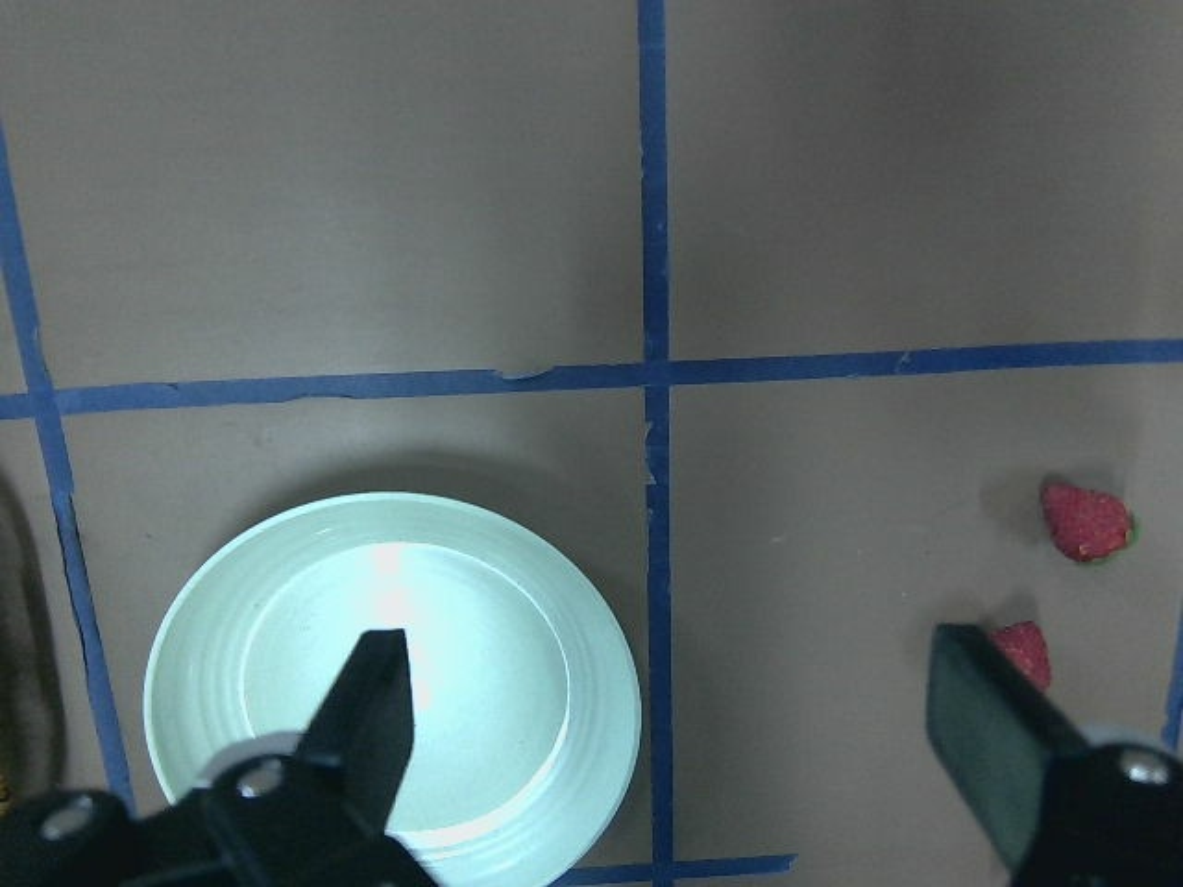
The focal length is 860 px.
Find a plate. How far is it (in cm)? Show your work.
Position in the image: (524, 673)
Endpoints: (172, 607), (637, 751)
Size in pixels = √((637 - 172)² + (751 - 607)²) = 487 px
Physical size ≈ 19.3 cm
Depth = focal length × physical size / size in pixels = 860 × 19.3 / 487 = 34.1 cm
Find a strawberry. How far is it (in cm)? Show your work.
Position in the image: (1091, 522)
Endpoints: (1087, 490), (1087, 560)
Size in pixels = 560 - 490 = 70 px
Physical size ≈ 2.8 cm
Depth = focal length × physical size / size in pixels = 860 × 2.8 / 70 = 34.4 cm
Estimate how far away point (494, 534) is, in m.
0.34
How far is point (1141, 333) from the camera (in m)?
0.35
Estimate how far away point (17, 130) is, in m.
0.31
